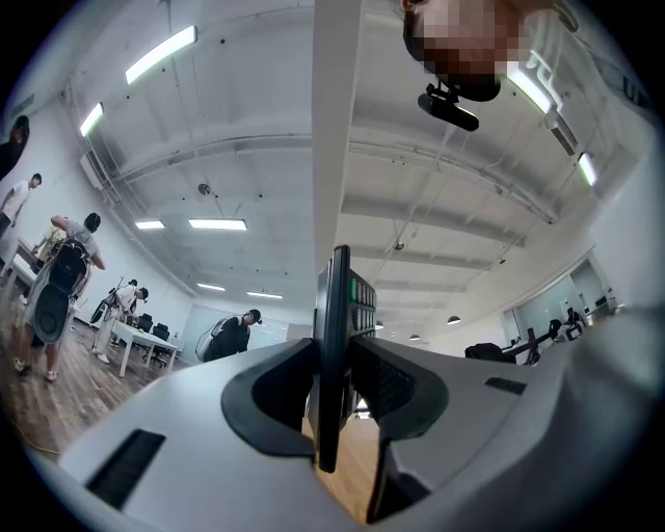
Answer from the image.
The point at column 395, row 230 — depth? roughly 3421 mm
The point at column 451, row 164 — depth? roughly 1780 mm
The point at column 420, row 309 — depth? roughly 6538 mm
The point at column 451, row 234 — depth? roughly 3423 mm
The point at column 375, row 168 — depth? roughly 2330 mm
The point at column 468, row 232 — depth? roughly 3002 mm
